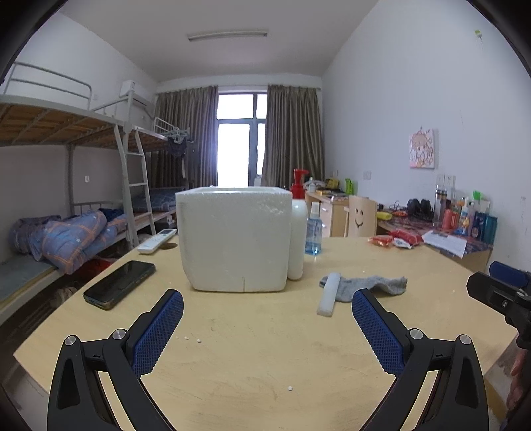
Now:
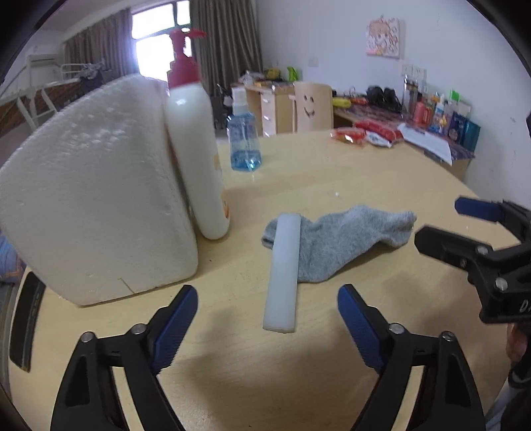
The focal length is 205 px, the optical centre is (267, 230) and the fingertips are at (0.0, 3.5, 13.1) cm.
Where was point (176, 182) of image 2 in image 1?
[289, 244]
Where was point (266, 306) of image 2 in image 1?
[319, 304]
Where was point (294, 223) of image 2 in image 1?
[337, 276]
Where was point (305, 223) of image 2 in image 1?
[342, 278]
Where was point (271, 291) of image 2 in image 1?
[322, 299]
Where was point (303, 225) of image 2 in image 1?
[341, 279]
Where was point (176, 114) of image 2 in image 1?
[295, 212]
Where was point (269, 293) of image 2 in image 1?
[321, 300]
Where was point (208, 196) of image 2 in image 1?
[298, 255]
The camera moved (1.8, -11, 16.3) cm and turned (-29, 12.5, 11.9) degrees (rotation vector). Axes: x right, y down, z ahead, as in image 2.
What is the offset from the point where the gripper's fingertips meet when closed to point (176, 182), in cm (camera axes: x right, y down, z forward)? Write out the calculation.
Same point in image 1: (289, 244)
Lens distortion: too large to triangulate
Depth by eye ≈ 13.8 cm
Right of the camera ≈ -6.7 cm
Down from the camera ≈ -3.6 cm
From the fingertips = (right, down, depth) − fingertips = (-6.7, -3.6, 13.8) − (0.0, 3.5, 13.1) = (-6.7, -7.1, 0.7) cm
Would closing now pinch that exact spot? no
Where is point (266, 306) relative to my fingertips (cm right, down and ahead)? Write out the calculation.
Same point in image 1: (319, 304)
Lens distortion: small
With the camera's turn undone = (319, 304) rotated by (29, -12.5, -11.9) degrees = (274, 190)
Shift in y = 190 − 306 = -116 px
Pixels from centre = 190 − 230 = -40 px
Depth = (focal length × move down − pixels from centre × move ahead) ÷ shift = (205 × (-11) − (-40) × 16.3) ÷ (-116) = (-2255 − (-652)) ÷ (-116) = -1603 ÷ (-116) = 13.8 cm
Right of the camera ≈ 0.0 cm
Down from the camera ≈ 5.4 cm
From the fingertips = (right, down, depth) − fingertips = (0.0, 5.4, 13.8) − (0.0, 3.5, 13.1) = (0.0, 1.9, 0.7) cm
Would closing now pinch that exact spot? no
